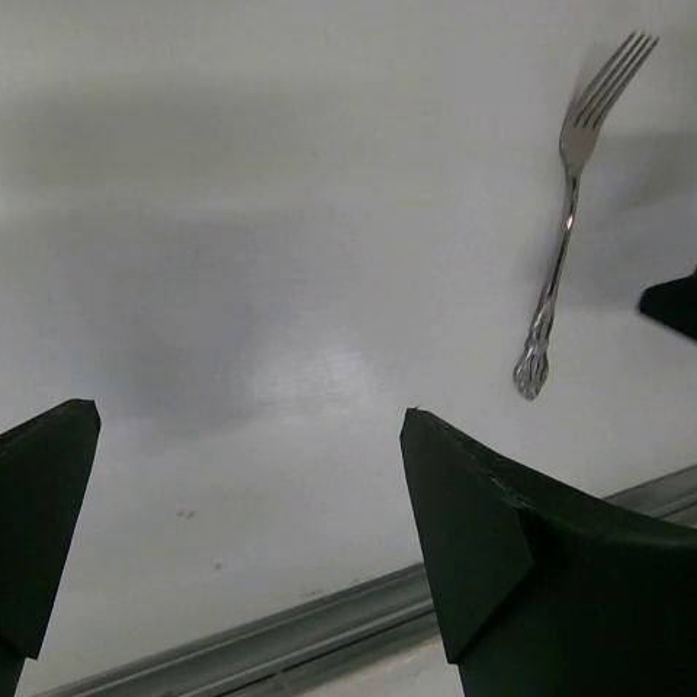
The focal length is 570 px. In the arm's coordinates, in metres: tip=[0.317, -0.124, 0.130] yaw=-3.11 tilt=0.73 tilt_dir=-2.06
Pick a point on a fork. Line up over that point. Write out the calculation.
Fork: at (593, 105)
Going straight down, the gripper lands at: (151, 327)
Offset right in the image ≈ 0.246 m
Offset up in the image ≈ 0.106 m
Image right, in the arm's axes = (cos(yaw), sin(yaw)) = (cos(-3.11), sin(-3.11)) = (-1.000, -0.032)
Image up, in the arm's axes = (-sin(yaw), cos(yaw)) = (0.032, -1.000)
Move = offset right · image right + offset up · image up = 0.246 · (-1.000, -0.032) + 0.106 · (0.032, -1.000) = (-0.243, -0.114) m
Target = tip + move = (0.317, -0.124) + (-0.243, -0.114) = (0.074, -0.238) m
Distance to move = √((-0.243)² + (-0.114)²) = 0.268 m
Lined up to begin with (within 0.02 m)? 0.268 ≥ 0.02, so no
